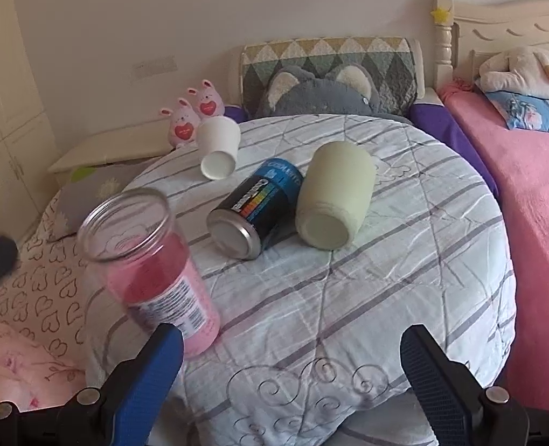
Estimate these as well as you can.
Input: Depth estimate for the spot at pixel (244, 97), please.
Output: about 123 cm
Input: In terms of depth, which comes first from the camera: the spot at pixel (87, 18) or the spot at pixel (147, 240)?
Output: the spot at pixel (147, 240)
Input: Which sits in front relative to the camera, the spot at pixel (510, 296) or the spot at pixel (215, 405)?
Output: the spot at pixel (215, 405)
